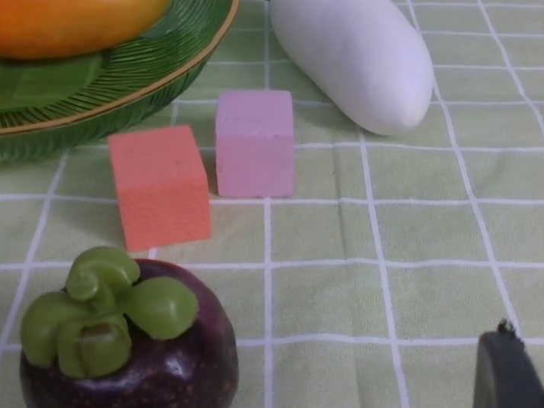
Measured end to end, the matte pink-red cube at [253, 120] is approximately 0.05 m.
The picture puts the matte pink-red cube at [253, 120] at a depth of 0.30 m.
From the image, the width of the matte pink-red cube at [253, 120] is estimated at 0.03 m.
